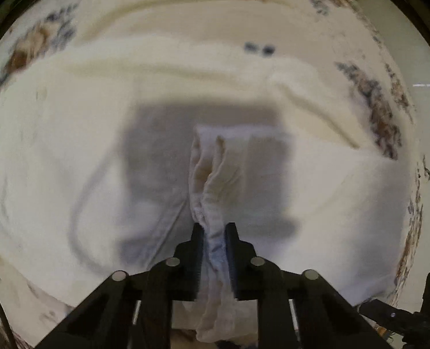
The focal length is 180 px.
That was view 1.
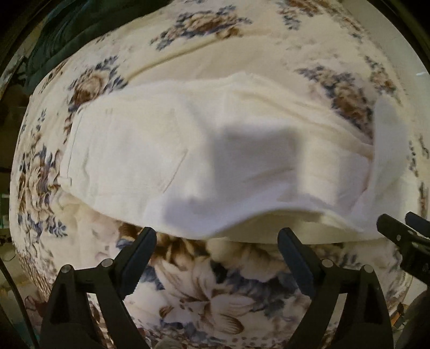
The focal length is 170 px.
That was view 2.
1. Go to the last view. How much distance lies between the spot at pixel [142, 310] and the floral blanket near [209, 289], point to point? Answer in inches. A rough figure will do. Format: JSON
{"result_in": 5}
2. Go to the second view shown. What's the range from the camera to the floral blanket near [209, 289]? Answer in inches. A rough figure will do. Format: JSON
{"result_in": 8}
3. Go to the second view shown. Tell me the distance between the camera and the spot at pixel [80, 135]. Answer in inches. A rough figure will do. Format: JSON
{"result_in": 7}
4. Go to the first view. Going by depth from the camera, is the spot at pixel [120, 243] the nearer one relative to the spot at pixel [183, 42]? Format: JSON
{"result": true}
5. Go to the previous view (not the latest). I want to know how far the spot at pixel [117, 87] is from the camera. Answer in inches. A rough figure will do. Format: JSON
{"result_in": 4}
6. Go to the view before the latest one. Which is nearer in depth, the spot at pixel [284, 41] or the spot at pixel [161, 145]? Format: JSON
{"result": "spot at pixel [161, 145]"}
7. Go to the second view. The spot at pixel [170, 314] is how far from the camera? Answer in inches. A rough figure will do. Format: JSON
{"result_in": 7}
